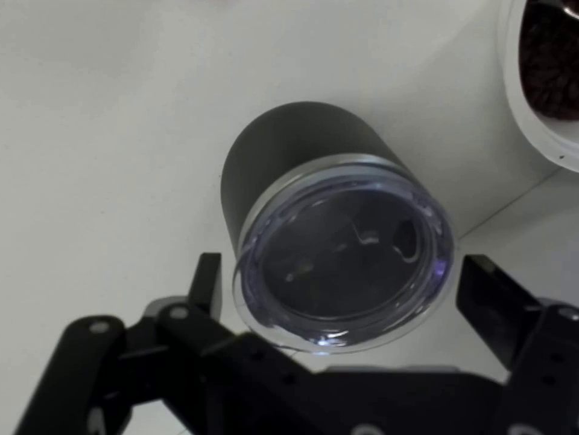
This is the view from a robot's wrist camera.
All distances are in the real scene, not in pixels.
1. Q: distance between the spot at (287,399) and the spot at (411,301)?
Somewhere around 111 mm.
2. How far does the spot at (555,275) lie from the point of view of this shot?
Estimated at 264 mm.
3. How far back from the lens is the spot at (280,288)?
Its depth is about 167 mm.
